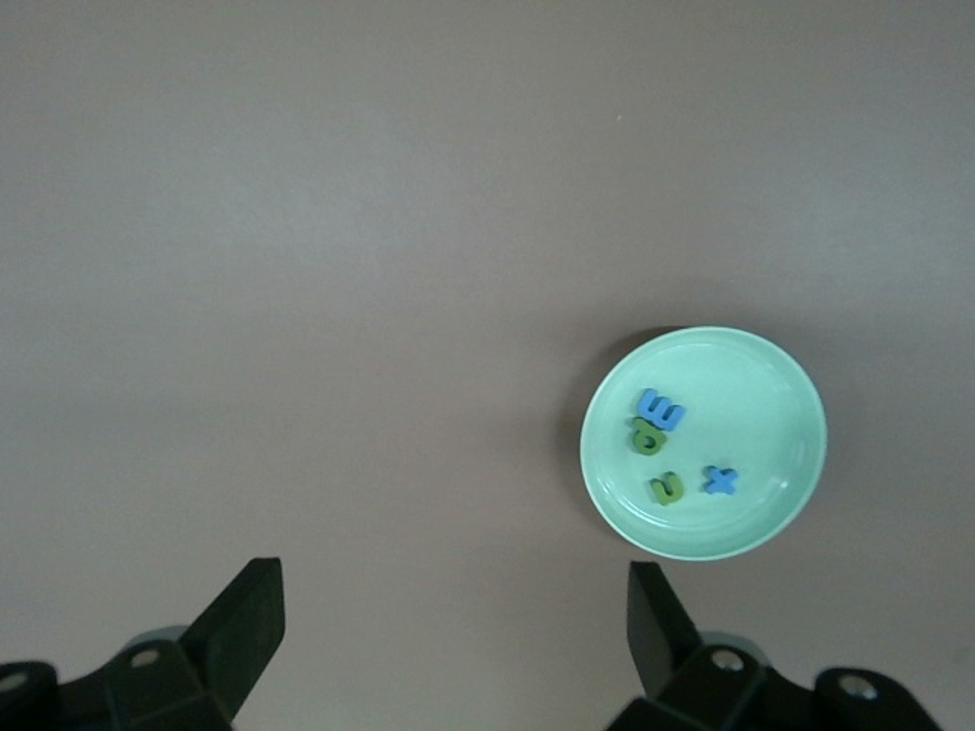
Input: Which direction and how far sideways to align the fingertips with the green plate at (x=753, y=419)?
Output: I'd say 23.1 centimeters right.
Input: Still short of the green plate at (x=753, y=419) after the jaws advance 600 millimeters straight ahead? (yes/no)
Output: no
